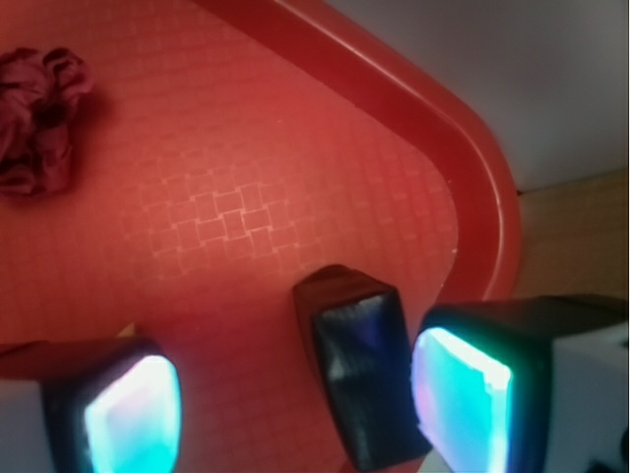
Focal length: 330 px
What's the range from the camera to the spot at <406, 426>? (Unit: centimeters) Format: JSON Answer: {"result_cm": 7.4}
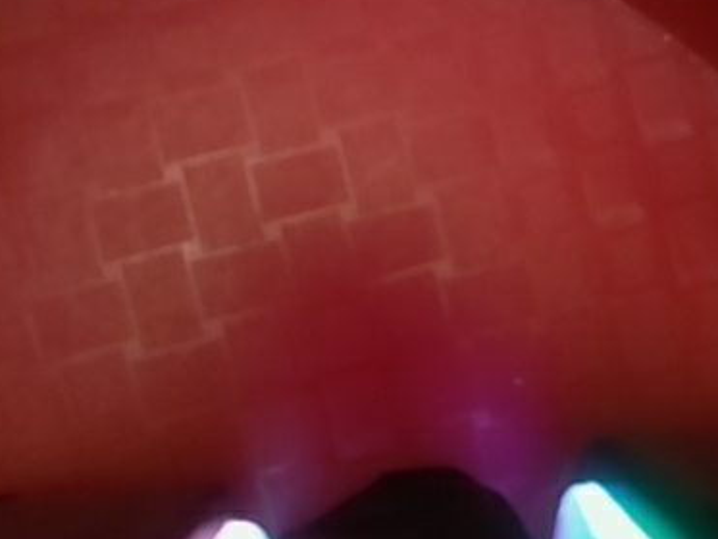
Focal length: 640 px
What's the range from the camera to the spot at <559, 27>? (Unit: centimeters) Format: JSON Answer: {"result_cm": 6.9}
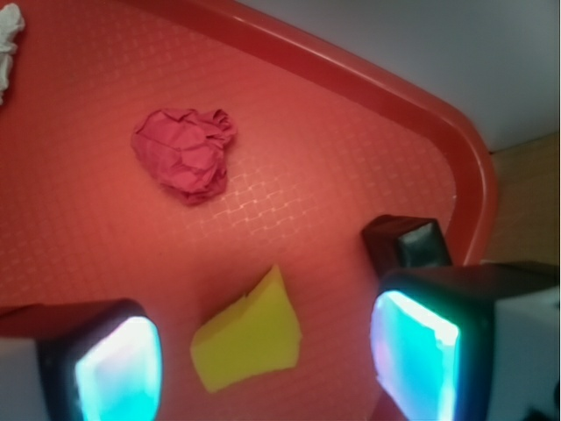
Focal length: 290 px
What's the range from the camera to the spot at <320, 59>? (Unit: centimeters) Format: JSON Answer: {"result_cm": 16.1}
